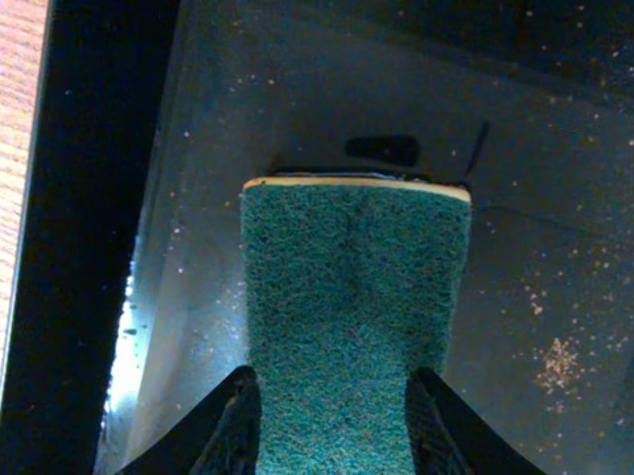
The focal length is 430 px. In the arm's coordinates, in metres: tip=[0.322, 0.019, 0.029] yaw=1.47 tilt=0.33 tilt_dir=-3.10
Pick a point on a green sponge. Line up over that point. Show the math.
Green sponge: at (354, 304)
Where the gripper would land: (329, 377)
Offset right in the picture ~ 0.006 m
Offset up in the picture ~ 0.019 m
Picture right, in the arm's axes = (cos(yaw), sin(yaw)) = (cos(1.47), sin(1.47)) = (0.101, 0.995)
Picture up, in the arm's axes = (-sin(yaw), cos(yaw)) = (-0.995, 0.101)
Move = offset right * picture right + offset up * picture up = 0.006 * (0.101, 0.995) + 0.019 * (-0.995, 0.101) = (-0.018, 0.008) m
Goal = tip + move = (0.322, 0.019) + (-0.018, 0.008) = (0.304, 0.027) m
Length of the move = sqrt((-0.018)**2 + 0.008**2) = 0.01970 m
Lined up before moving (within 0.02 m)? 0.01970 < 0.02, so yes
